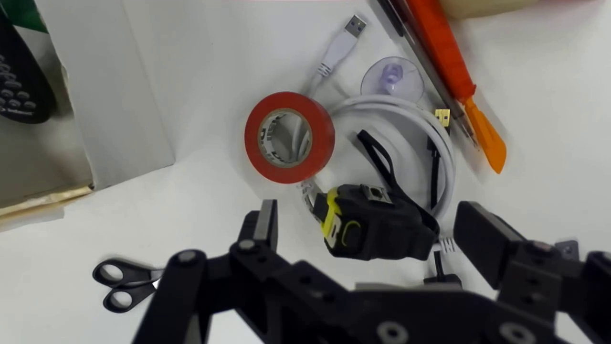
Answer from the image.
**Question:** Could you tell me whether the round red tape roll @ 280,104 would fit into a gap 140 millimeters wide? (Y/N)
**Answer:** Y

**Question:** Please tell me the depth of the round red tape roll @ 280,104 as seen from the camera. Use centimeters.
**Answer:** 23.2 centimeters

